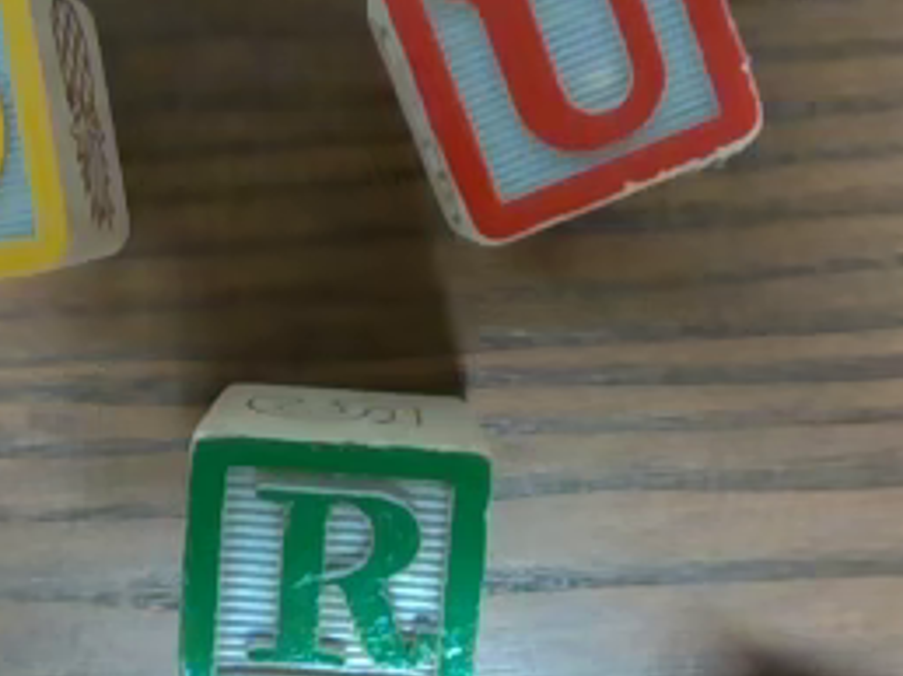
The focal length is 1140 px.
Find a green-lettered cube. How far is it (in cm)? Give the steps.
Pixel: (341, 478)
Endpoints: (186, 539), (483, 556)
Apparent size = √((483 - 186)² + (556 - 539)²) = 297 px
Physical size ≈ 2.9 cm
Distance = focal length × physical size / apparent size = 1140 × 2.9 / 297 = 11.1 cm
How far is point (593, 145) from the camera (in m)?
0.107
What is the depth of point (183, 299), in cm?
13.8
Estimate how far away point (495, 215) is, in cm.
10.8
